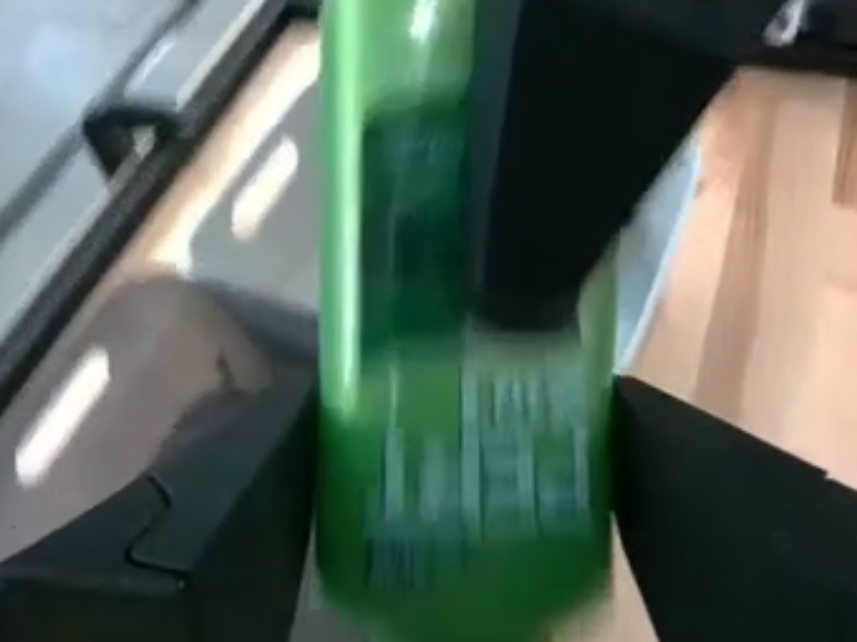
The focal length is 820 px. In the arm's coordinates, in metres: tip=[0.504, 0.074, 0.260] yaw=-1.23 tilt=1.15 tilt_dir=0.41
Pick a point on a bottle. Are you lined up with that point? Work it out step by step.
Bottle: at (465, 547)
Going straight down, the gripper lands at: (460, 405)
Gap right in the image ~ 0.000 m
Gap up in the image ~ -0.022 m
Image right, in the arm's axes = (cos(yaw), sin(yaw)) = (cos(-1.23), sin(-1.23)) = (0.334, -0.942)
Image up, in the arm's axes = (-sin(yaw), cos(yaw)) = (0.942, 0.334)
Move = gap right * image right + gap up * image up = 0.000 * (0.334, -0.942) + (-0.022) * (0.942, 0.334) = (-0.021, -0.007) m
Goal = tip + move = (0.504, 0.074) + (-0.021, -0.007) = (0.483, 0.067) m
Distance to move = sqrt((-0.021)**2 + (-0.007)**2) = 0.022 m
Lined up (within 0.02 m)? 0.022 >= 0.02, so no
